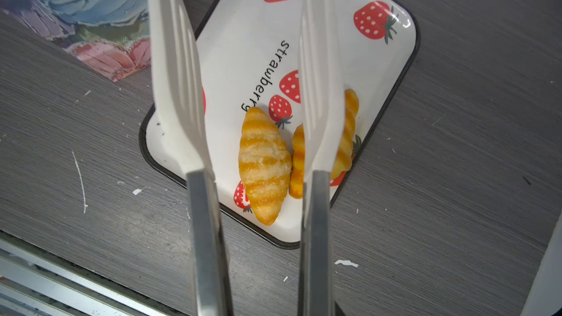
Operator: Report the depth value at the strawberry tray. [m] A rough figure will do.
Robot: The scene depth at the strawberry tray is 0.30 metres.
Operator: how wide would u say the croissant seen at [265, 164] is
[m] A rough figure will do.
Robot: The width across the croissant seen at [265, 164] works out to 0.06 metres.
